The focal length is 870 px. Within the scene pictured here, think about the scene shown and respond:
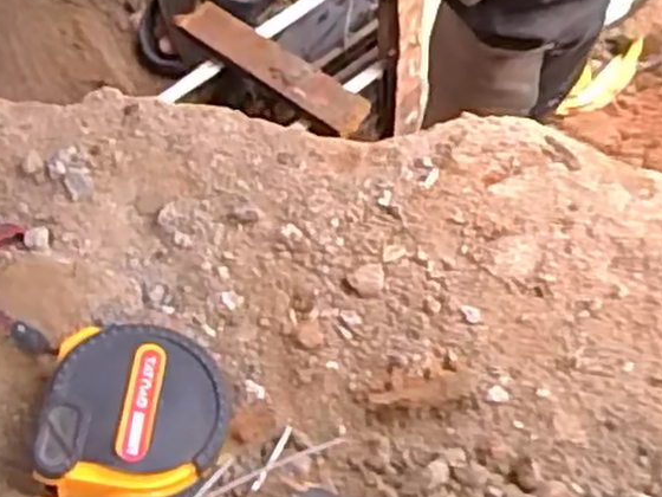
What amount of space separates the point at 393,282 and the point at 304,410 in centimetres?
7.7

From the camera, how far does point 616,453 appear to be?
0.356m

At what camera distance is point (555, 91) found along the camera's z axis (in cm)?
66.3

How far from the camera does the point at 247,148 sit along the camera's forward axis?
18.42 inches

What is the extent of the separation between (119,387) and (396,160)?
20.5cm

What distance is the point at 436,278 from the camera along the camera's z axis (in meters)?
0.412

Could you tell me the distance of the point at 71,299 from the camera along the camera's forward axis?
1.229 feet

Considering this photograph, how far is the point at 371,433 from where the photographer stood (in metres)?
0.361

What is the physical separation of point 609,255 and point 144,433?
239 millimetres

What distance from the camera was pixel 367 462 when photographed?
35.3 centimetres

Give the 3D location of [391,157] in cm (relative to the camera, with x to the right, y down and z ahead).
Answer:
(3.1, -4.6, 46.0)

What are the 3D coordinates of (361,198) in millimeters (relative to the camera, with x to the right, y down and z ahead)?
(14, -24, 444)

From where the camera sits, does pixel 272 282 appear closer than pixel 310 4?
Yes

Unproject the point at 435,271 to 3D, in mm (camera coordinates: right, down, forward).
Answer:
(49, 12, 414)

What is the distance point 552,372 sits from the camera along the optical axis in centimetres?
38.1

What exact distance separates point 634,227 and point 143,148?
0.255 meters

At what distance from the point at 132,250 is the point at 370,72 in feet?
1.748

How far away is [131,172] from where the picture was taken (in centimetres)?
46.3

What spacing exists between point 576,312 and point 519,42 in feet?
0.782
